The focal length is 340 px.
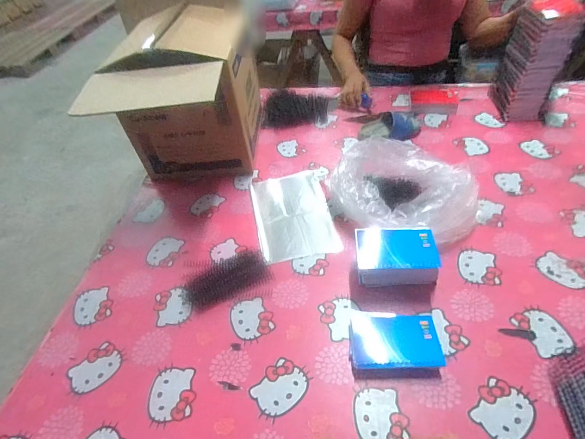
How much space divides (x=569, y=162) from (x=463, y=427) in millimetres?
724

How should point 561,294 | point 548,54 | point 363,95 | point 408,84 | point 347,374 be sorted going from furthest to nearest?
point 408,84 → point 363,95 → point 548,54 → point 561,294 → point 347,374

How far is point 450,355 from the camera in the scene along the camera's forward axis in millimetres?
541

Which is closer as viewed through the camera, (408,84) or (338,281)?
(338,281)

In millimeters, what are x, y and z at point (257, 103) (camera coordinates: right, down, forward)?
(-105, -347, 1013)

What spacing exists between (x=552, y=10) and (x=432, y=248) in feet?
2.362

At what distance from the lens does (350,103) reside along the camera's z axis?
1092mm

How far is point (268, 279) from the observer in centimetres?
67.7

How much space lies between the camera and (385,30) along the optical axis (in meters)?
1.114

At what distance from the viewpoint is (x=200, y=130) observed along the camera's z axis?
0.835 metres

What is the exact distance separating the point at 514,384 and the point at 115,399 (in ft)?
2.041

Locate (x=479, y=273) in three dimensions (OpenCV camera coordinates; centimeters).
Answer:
(35.4, 10.3, 63.7)

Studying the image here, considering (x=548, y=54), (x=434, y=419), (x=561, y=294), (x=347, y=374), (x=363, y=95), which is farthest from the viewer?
(x=363, y=95)

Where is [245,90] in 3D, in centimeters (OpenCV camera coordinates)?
(-12.0, -32.6, 85.7)

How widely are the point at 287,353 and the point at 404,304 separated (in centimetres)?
22.8

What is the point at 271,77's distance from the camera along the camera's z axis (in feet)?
7.713

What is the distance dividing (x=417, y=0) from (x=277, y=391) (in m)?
1.136

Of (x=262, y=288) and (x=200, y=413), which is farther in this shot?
(x=262, y=288)

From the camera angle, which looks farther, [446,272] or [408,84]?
[408,84]

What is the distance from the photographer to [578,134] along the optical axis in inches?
36.01

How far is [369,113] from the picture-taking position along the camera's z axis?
3.567 feet

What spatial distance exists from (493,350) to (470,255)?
0.188 metres

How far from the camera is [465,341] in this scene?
21.79 inches
